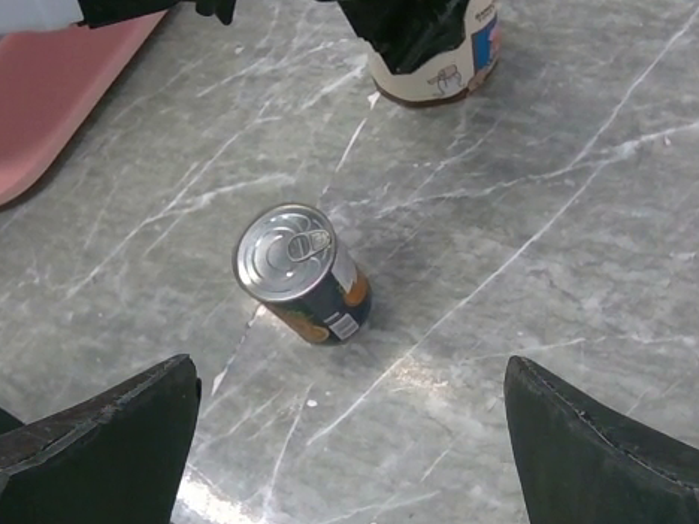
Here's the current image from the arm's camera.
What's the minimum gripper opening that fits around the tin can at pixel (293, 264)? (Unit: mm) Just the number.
66
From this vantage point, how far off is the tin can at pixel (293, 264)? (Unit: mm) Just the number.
396
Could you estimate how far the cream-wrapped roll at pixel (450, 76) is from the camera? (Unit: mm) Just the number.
507
